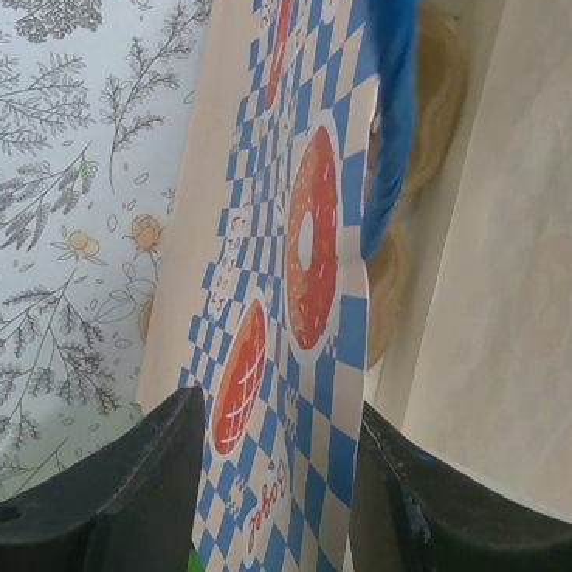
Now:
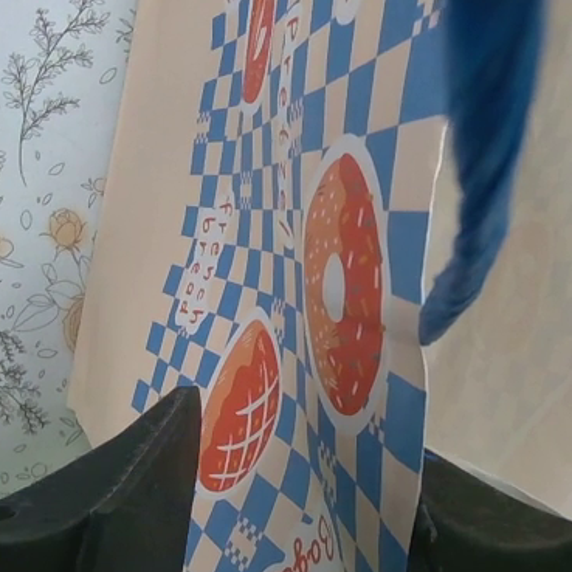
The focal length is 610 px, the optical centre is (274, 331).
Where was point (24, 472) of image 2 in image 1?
[96, 448]
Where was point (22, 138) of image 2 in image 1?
[113, 151]
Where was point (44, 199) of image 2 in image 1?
[128, 205]
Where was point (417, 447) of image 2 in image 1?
on the gripper
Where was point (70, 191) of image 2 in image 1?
[152, 199]
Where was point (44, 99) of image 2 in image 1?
[134, 117]
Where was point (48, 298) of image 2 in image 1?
[127, 294]
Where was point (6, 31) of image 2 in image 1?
[105, 56]
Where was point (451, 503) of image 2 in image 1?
on the gripper
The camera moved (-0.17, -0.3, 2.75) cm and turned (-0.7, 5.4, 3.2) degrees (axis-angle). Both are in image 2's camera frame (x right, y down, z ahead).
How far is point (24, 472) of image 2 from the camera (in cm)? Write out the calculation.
Match in image 1: (96, 448)
Lens distortion: small
Corrected for the turn = (96, 448) rotated by (0.7, -5.4, -3.2) degrees = (39, 456)
Shift in y = 456 - 472 = -16 px
Pixels from centre = 456 - 331 = 125 px
Depth = (focal length * move down - pixels from centre * move ahead) / shift = (610 * (-0.3) - 125 * 2.75) / (-16) = (-183 - 343.75) / (-16) = -526.75 / (-16) = 32.9 cm
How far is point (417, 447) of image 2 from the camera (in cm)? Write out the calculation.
Match in image 1: it moves with the camera, so can't triangulate
Depth: about 8.9 cm
